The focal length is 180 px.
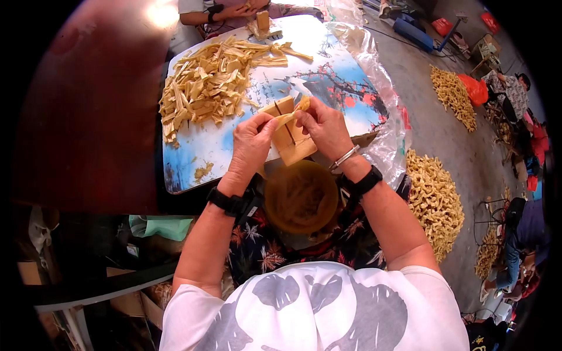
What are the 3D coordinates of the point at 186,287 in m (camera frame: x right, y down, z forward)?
(-0.148, 0.151, 0.225)

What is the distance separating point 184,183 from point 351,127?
0.407 metres

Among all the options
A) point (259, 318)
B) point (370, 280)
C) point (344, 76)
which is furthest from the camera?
point (344, 76)

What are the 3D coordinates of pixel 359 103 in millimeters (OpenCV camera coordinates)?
(194, -213, 374)

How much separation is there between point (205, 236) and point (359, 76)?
0.522 meters

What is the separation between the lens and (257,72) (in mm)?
410

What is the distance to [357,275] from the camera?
0.885 feet

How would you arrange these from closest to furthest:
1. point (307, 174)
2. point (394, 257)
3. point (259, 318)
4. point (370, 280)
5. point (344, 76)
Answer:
point (259, 318) → point (370, 280) → point (394, 257) → point (344, 76) → point (307, 174)

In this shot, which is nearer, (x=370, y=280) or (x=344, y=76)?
(x=370, y=280)

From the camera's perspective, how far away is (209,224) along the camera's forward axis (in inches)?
10.50

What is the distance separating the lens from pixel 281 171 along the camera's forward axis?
678 mm

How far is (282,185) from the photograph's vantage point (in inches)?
27.02

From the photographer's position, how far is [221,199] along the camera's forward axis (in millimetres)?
273

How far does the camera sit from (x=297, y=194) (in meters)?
0.711

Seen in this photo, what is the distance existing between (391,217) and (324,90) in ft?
1.078

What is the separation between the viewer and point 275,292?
0.248 metres

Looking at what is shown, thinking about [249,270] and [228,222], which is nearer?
[228,222]

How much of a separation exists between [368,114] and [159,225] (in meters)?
0.742

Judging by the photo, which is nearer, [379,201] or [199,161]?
[379,201]

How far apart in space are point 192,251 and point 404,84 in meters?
1.364

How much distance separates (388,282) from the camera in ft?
0.666

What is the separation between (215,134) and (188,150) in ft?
0.259

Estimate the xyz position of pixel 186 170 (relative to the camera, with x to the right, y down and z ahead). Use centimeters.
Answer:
(-22.7, -5.0, 39.1)
